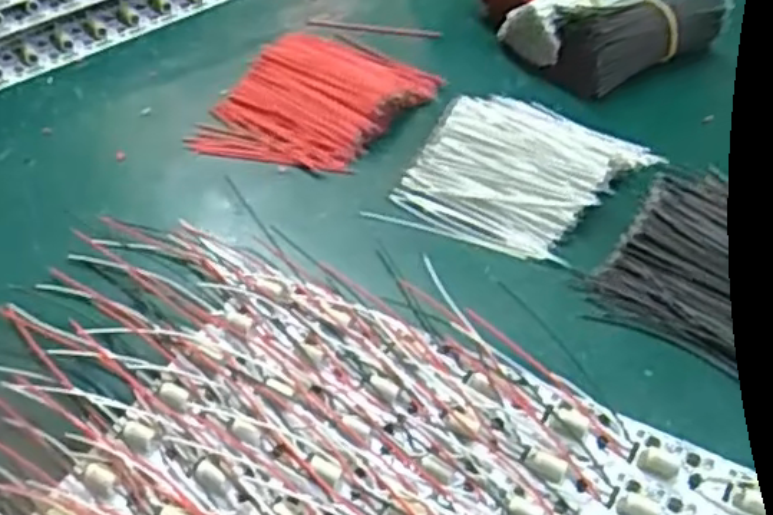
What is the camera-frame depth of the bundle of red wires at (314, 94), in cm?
45.3
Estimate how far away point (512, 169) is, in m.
0.398
